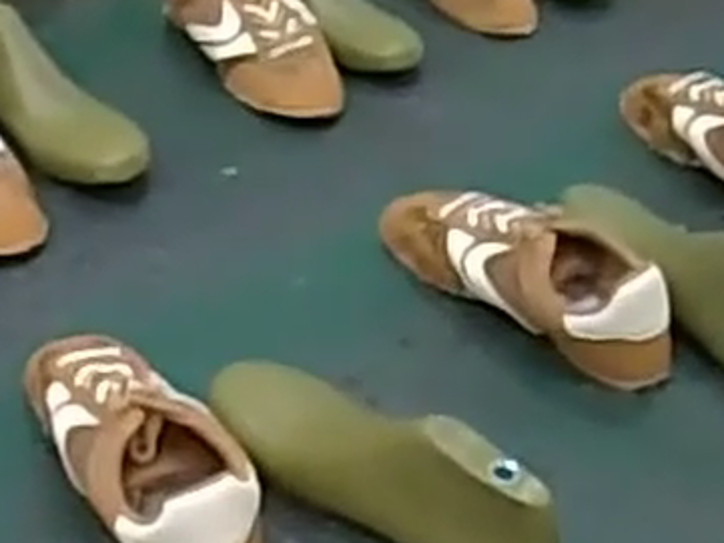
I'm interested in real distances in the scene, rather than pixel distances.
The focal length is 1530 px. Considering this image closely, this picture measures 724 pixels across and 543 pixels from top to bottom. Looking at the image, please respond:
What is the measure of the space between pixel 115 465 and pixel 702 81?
560 mm

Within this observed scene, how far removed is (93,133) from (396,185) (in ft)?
0.726

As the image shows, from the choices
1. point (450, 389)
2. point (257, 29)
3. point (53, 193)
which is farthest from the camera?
point (257, 29)

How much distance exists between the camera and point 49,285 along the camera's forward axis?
100.5 centimetres

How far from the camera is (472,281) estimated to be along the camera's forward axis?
0.988 m

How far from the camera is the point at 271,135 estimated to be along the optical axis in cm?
118.1

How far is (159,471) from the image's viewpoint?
2.713 ft

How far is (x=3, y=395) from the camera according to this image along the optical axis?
3.002 feet

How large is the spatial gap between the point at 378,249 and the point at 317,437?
249mm

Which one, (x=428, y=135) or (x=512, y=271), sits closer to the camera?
(x=512, y=271)

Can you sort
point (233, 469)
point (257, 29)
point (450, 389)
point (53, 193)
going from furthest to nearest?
point (257, 29)
point (53, 193)
point (450, 389)
point (233, 469)

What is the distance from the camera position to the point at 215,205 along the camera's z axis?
1.091 metres

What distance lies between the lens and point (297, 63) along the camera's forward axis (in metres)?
1.195

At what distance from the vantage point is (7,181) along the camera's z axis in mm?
1053

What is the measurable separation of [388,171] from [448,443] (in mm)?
380

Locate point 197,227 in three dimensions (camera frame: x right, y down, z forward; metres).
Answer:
(-0.115, -0.031, 1.069)

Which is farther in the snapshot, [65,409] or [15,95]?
[15,95]

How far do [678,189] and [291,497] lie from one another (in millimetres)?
437

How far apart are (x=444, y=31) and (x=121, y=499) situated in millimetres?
634

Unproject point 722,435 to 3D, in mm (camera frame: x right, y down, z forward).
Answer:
(219, 100, 924)

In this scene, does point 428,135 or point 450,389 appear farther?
point 428,135

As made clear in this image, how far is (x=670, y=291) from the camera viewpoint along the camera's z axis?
96.0 centimetres

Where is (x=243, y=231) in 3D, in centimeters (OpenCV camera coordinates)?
(-8.2, -2.8, 106.6)
